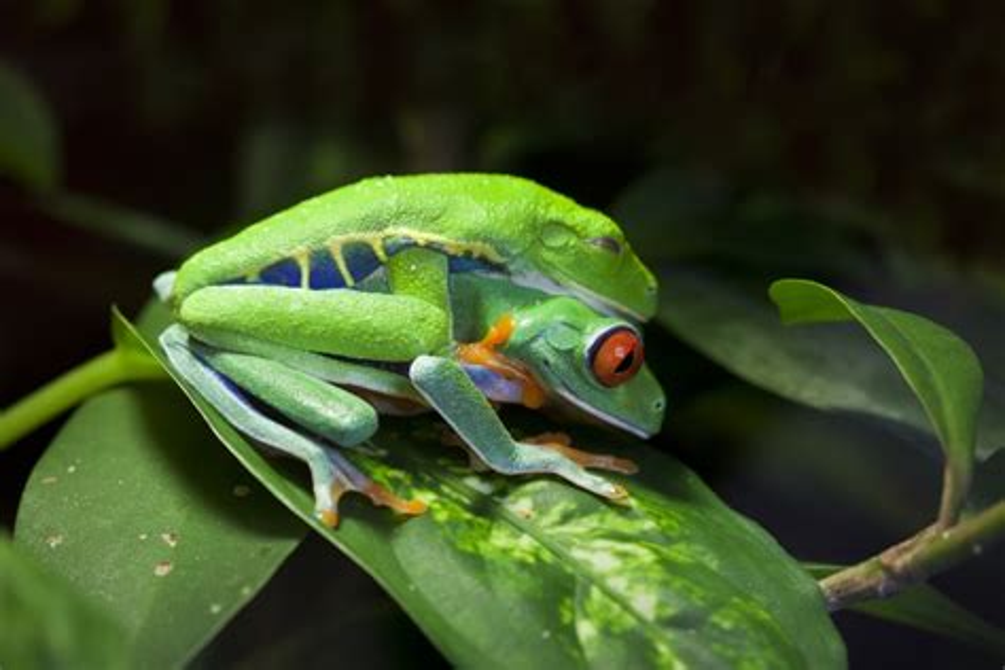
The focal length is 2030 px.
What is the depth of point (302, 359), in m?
0.23
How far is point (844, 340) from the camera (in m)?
0.27
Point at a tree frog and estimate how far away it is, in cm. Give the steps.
Position in the image: (433, 380)
Edges: (191, 384), (658, 384)
Size in pixels = 658 - 191 = 467 px
Actual size ≈ 5.3 cm
Depth = focal length · actual size / size in pixels = 2030 · 5.3 / 467 = 23.0 cm
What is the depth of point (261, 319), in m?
0.23
